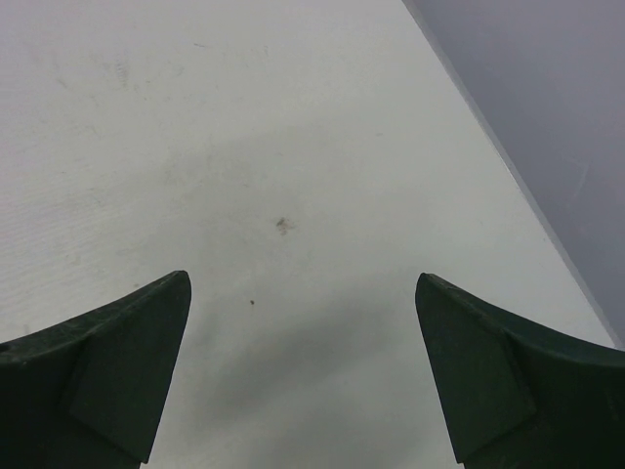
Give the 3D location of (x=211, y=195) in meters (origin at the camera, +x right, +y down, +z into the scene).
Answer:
(-0.061, -0.022, 0.227)

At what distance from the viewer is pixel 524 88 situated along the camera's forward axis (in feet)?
0.99

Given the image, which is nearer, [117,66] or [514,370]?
[514,370]

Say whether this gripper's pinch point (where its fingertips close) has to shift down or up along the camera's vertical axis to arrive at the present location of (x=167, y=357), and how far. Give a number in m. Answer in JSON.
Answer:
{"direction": "down", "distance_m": 0.021}

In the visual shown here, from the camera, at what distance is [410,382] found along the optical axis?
223mm

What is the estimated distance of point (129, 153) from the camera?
22.2cm

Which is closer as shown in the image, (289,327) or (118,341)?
(118,341)

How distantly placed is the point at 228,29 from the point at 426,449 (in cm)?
29.7

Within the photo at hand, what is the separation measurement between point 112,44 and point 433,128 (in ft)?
0.75

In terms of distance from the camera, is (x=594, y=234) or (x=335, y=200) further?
(x=594, y=234)

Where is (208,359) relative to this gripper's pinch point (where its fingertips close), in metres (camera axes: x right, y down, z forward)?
(-0.052, 0.047, 0.050)

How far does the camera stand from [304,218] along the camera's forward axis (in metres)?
0.24

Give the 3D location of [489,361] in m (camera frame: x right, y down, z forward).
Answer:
(0.041, 0.030, 0.090)

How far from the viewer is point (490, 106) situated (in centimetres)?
33.1

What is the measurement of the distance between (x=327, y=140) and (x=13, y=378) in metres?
0.23

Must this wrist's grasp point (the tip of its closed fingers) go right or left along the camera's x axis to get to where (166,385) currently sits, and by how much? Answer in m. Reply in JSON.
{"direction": "left", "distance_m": 0.044}

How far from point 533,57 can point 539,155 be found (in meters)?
0.08

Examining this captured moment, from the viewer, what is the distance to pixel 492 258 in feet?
0.87

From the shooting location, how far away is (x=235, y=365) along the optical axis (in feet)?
0.66

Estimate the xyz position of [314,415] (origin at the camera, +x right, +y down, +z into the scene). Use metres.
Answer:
(0.001, 0.097, 0.204)

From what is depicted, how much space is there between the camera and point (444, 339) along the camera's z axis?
119 millimetres

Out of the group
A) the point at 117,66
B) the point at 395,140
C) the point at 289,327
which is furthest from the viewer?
the point at 395,140

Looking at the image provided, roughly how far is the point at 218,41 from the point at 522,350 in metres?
0.27

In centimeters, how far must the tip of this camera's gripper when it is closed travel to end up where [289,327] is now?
7.5

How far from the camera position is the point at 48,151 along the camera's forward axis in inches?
8.30

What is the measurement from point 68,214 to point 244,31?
0.560ft

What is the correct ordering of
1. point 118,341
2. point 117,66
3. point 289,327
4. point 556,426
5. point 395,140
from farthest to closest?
point 395,140, point 117,66, point 289,327, point 118,341, point 556,426
